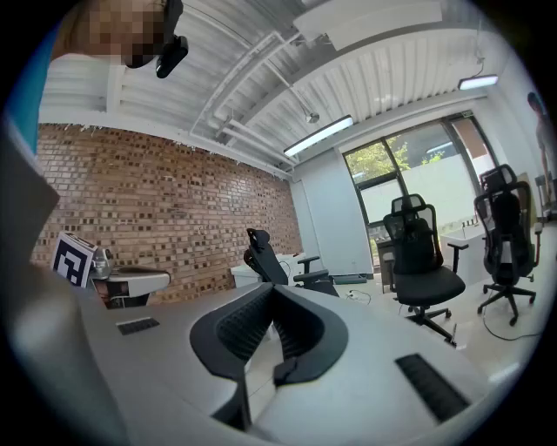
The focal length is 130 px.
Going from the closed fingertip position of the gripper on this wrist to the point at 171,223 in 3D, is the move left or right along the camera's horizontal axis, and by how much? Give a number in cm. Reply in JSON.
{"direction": "left", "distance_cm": 108.5}

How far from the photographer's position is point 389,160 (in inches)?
79.55

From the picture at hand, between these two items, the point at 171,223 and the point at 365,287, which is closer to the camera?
the point at 171,223

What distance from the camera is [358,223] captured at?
224.4 cm

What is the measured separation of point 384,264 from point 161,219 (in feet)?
9.03

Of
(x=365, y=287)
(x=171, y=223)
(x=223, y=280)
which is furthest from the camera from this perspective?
(x=365, y=287)

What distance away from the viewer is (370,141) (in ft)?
7.22

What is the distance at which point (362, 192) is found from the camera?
2.42 metres

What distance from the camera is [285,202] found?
289.0cm

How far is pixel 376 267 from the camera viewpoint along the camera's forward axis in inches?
84.75

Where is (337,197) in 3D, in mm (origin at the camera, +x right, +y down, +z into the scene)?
(1220, -413, 2492)

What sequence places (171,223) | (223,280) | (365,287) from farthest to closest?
(365,287) > (223,280) > (171,223)

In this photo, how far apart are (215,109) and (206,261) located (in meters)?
1.78

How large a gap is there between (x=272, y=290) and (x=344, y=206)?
2673 mm

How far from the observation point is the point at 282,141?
95.42 inches

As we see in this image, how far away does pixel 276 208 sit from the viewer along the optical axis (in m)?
2.58

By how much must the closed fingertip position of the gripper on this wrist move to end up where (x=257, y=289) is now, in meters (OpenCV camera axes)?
(-0.009, 0.006, -0.007)

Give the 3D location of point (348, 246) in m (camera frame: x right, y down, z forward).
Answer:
(1.398, 0.568, 2.338)

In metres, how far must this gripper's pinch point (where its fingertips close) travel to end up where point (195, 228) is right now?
1.53

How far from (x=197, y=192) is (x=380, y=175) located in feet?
10.39

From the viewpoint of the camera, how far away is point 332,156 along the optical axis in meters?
2.54

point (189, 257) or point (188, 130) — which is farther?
point (188, 130)

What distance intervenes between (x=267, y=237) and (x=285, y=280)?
47.8 centimetres

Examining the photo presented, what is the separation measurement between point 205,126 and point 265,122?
3.141ft

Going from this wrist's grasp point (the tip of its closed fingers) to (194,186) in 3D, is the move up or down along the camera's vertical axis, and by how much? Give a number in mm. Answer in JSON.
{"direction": "up", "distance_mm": 430}

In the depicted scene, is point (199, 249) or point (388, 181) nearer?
point (199, 249)

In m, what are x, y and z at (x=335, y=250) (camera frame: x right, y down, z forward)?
(1.194, 0.663, 2.494)
